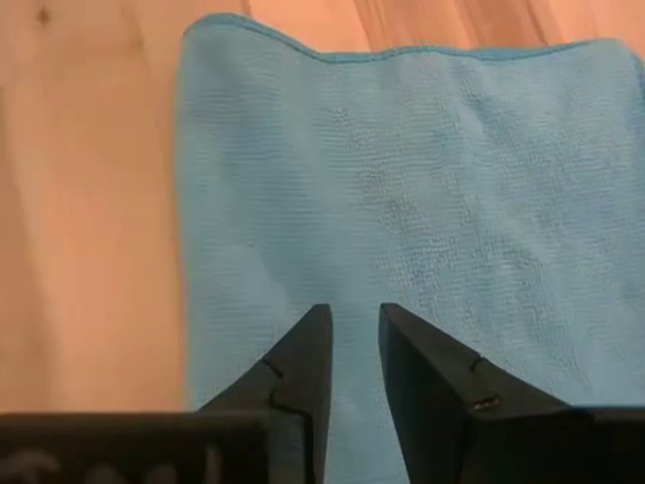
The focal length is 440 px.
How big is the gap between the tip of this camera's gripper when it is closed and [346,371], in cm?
3.8

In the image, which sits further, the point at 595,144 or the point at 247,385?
the point at 595,144

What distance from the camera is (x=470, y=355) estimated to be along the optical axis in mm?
75

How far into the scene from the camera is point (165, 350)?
0.141 meters

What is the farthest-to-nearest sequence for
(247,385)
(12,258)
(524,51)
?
(524,51) > (12,258) > (247,385)

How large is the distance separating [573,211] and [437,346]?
110 mm

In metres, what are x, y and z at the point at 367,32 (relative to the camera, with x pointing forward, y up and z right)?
(0.178, 0.085, 0.018)

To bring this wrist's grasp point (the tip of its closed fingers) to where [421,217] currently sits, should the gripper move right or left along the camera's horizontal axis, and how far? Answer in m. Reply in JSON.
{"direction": "right", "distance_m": 0.027}

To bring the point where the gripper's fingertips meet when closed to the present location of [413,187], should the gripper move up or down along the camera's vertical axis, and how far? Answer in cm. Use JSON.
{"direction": "up", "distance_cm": 3.9}

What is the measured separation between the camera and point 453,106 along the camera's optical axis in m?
0.165

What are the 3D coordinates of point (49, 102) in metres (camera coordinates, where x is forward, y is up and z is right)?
(0.154, 0.050, -0.099)

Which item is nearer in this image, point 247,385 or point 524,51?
point 247,385

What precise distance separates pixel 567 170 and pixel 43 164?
0.189 metres

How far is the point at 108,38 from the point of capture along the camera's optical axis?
0.532 feet

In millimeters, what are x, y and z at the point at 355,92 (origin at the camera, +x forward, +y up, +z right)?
(167, 57, 13)

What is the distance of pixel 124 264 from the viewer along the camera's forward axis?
0.477 ft

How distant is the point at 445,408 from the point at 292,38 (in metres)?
0.149

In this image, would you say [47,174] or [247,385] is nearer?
[247,385]

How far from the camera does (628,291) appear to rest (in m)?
0.157

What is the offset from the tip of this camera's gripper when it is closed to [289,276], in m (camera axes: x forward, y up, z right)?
(0.038, 0.007, -0.019)

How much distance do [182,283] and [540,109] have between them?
0.484ft

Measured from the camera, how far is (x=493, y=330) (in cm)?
14.7

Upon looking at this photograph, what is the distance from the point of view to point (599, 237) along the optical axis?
6.23 inches

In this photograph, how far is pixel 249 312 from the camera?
14.1 centimetres

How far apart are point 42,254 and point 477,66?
6.79 inches

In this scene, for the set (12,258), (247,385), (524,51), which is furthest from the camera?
(524,51)

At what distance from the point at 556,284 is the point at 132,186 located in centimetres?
15.2
